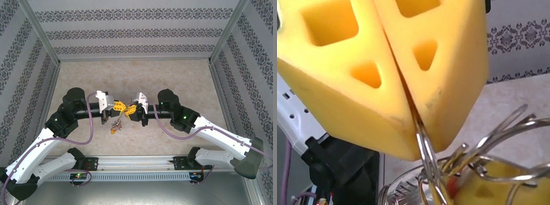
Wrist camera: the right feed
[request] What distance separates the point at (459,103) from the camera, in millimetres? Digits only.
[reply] 66
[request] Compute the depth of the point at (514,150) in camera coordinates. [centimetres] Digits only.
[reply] 50.4
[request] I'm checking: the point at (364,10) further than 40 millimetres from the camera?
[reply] yes
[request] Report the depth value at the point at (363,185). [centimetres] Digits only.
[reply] 44.6
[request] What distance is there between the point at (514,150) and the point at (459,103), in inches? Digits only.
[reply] 18.8
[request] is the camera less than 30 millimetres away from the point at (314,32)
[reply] no
